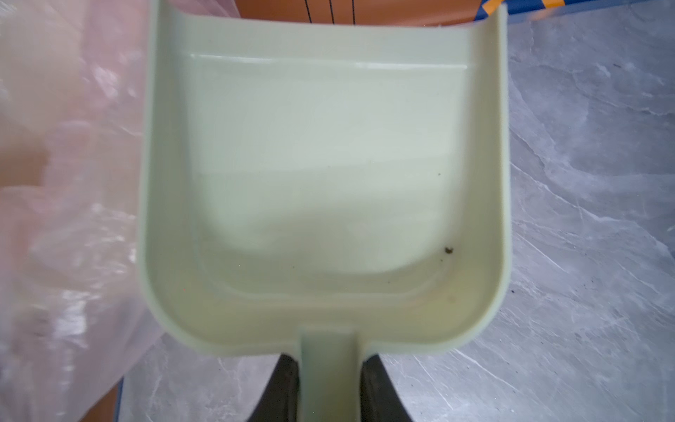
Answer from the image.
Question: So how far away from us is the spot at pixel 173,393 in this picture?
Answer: 35 cm

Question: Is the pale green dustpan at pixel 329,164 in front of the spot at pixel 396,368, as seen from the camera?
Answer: Yes

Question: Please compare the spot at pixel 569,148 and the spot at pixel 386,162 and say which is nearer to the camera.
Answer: The spot at pixel 386,162

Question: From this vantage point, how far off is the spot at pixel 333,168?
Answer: 10 cm

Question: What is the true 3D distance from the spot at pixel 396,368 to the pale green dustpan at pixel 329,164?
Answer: 30 cm

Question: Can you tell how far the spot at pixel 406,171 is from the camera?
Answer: 10 cm

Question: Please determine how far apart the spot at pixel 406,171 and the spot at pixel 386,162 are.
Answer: 1 cm

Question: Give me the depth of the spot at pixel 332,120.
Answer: 10 cm

